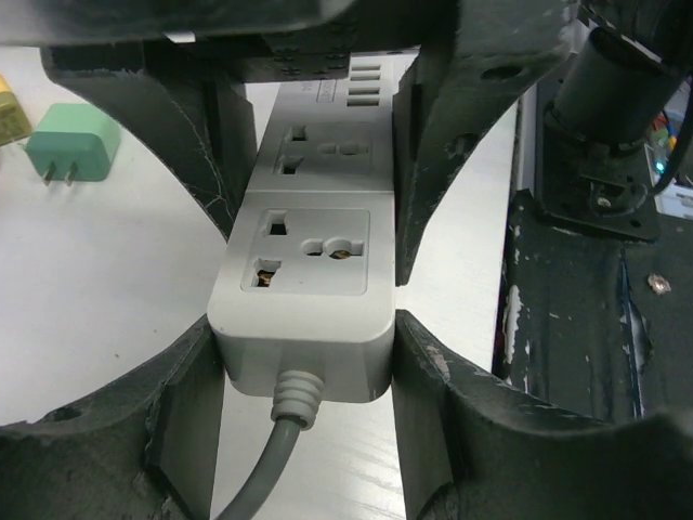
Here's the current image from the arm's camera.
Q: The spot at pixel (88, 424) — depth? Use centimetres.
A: That's 6.4 cm.
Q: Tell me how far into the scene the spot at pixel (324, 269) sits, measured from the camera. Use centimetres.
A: Close to 12.6 cm.
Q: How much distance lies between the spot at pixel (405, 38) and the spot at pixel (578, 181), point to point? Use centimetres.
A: Around 22.8 cm.
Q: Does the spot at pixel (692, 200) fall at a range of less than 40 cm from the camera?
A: Yes.
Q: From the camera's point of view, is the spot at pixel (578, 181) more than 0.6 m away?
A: No.
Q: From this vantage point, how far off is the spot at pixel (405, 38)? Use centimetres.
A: Depth: 11.7 cm.
